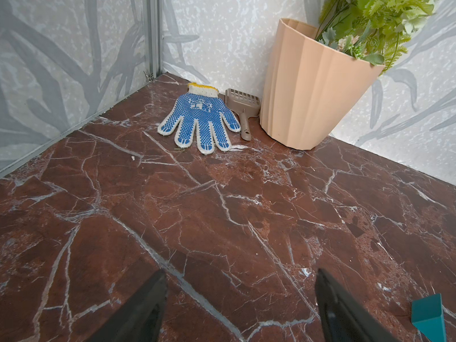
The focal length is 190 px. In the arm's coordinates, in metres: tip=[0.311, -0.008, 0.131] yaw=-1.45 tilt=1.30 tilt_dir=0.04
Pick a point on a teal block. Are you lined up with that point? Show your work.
Teal block: at (428, 319)
Spot straight below the gripper: (200, 332)
Offset right in the picture ≈ 0.256 m
Offset up in the picture ≈ 0.014 m
Picture right, in the arm's axes = (cos(yaw), sin(yaw)) = (cos(-1.45), sin(-1.45)) = (0.121, -0.993)
Picture up, in the arm's axes = (-sin(yaw), cos(yaw)) = (0.993, 0.121)
Move = offset right × picture right + offset up × picture up = 0.256 × (0.121, -0.993) + 0.014 × (0.993, 0.121) = (0.045, -0.253) m
Goal = tip + move = (0.311, -0.008) + (0.045, -0.253) = (0.356, -0.261) m
Length of the move = √(0.045² + (-0.253)²) = 0.257 m
Lined up (within 0.02 m)? 0.257 ≥ 0.02, so no
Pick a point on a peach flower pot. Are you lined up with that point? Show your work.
Peach flower pot: at (318, 81)
Spot straight below the gripper: (200, 332)
Offset right in the picture ≈ 0.124 m
Offset up in the picture ≈ 0.275 m
Picture right, in the arm's axes = (cos(yaw), sin(yaw)) = (cos(-1.45), sin(-1.45)) = (0.121, -0.993)
Picture up, in the arm's axes = (-sin(yaw), cos(yaw)) = (0.993, 0.121)
Move = offset right × picture right + offset up × picture up = 0.124 × (0.121, -0.993) + 0.275 × (0.993, 0.121) = (0.288, -0.090) m
Goal = tip + move = (0.311, -0.008) + (0.288, -0.090) = (0.599, -0.098) m
Length of the move = √(0.288² + (-0.090)²) = 0.302 m
Lined up (within 0.02 m)? 0.302 ≥ 0.02, so no
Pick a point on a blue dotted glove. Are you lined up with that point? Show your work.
Blue dotted glove: at (200, 111)
Spot straight below the gripper: (200, 332)
Offset right in the picture ≈ -0.051 m
Offset up in the picture ≈ 0.342 m
Picture right, in the arm's axes = (cos(yaw), sin(yaw)) = (cos(-1.45), sin(-1.45)) = (0.121, -0.993)
Picture up, in the arm's axes = (-sin(yaw), cos(yaw)) = (0.993, 0.121)
Move = offset right × picture right + offset up × picture up = -0.051 × (0.121, -0.993) + 0.342 × (0.993, 0.121) = (0.333, 0.092) m
Goal = tip + move = (0.311, -0.008) + (0.333, 0.092) = (0.644, 0.084) m
Length of the move = √(0.333² + 0.092²) = 0.345 m
Lined up (within 0.02 m)? 0.345 ≥ 0.02, so no
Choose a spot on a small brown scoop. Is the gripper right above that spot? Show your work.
Small brown scoop: at (244, 103)
Spot straight below the gripper: (200, 332)
Offset right in the picture ≈ 0.041 m
Offset up in the picture ≈ 0.390 m
Picture right, in the arm's axes = (cos(yaw), sin(yaw)) = (cos(-1.45), sin(-1.45)) = (0.121, -0.993)
Picture up, in the arm's axes = (-sin(yaw), cos(yaw)) = (0.993, 0.121)
Move = offset right × picture right + offset up × picture up = 0.041 × (0.121, -0.993) + 0.390 × (0.993, 0.121) = (0.392, 0.006) m
Goal = tip + move = (0.311, -0.008) + (0.392, 0.006) = (0.703, -0.002) m
Length of the move = √(0.392² + 0.006²) = 0.392 m
Lined up (within 0.02 m)? 0.392 ≥ 0.02, so no
